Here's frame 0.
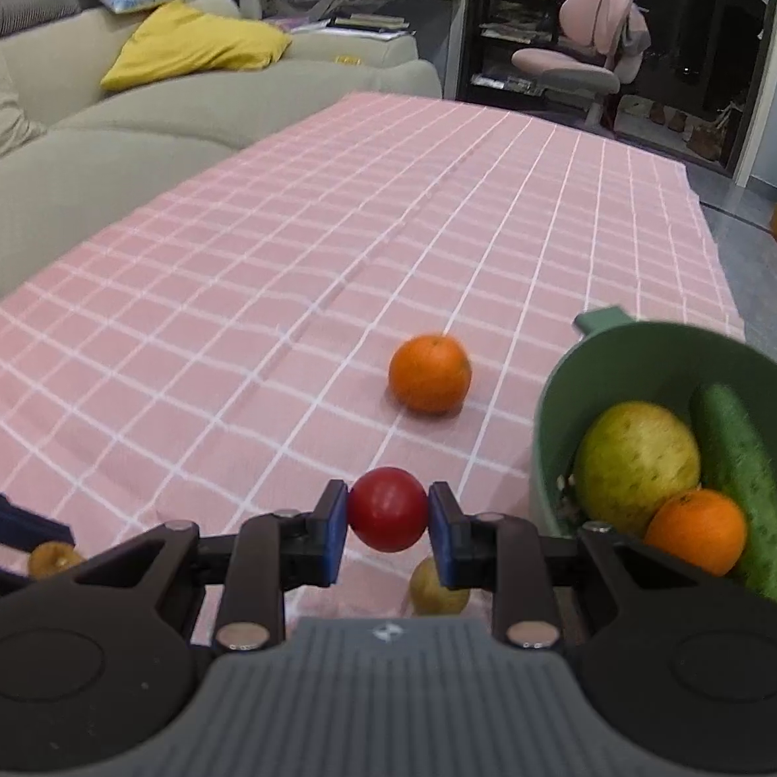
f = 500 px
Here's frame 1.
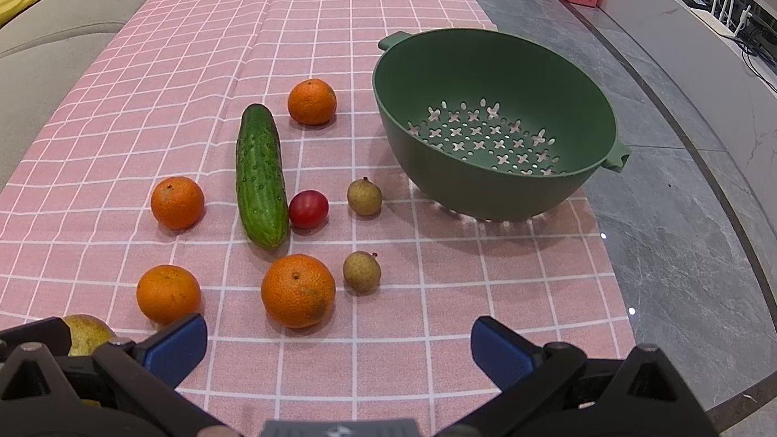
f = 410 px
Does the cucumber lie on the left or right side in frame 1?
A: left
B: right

A

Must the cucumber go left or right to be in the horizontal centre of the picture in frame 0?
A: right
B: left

B

